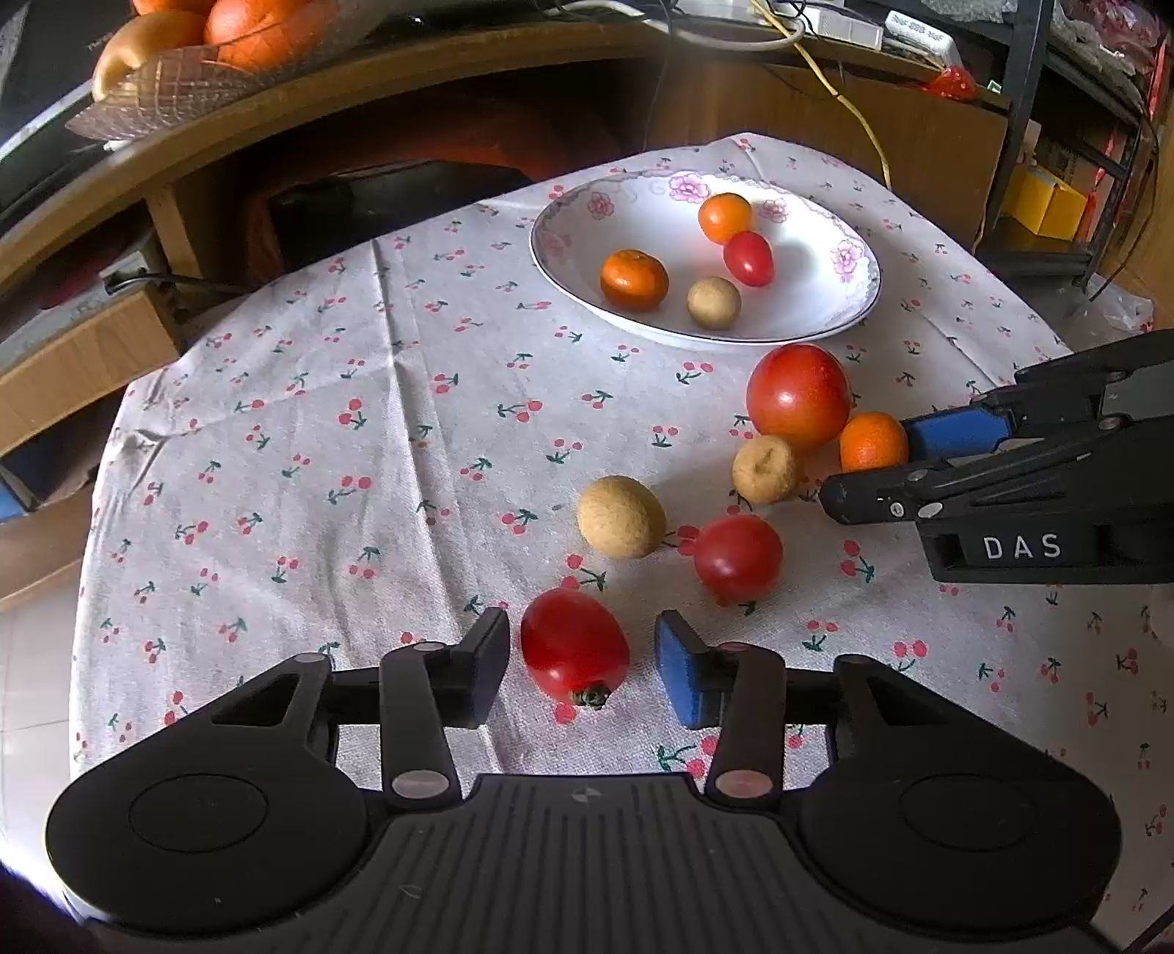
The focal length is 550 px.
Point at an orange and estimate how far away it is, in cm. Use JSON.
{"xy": [633, 279], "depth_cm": 24.1}
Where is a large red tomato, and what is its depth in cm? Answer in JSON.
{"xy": [797, 392], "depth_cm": 18.8}
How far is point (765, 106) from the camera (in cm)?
35.0
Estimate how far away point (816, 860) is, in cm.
4.5
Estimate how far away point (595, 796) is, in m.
0.06
